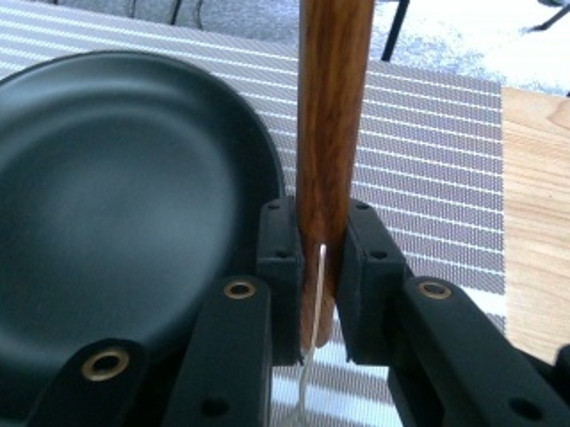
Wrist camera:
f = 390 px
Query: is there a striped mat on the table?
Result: Yes, a grey and white one.
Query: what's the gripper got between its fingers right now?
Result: It's holding a brown wooden handle or stick.
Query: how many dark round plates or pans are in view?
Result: There is one.
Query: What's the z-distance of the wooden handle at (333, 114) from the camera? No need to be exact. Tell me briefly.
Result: 70 millimetres, roughly.
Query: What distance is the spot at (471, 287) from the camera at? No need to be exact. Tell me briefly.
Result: About 213 millimetres from the camera.
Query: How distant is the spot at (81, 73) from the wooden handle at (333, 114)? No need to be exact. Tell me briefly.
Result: ~222 millimetres
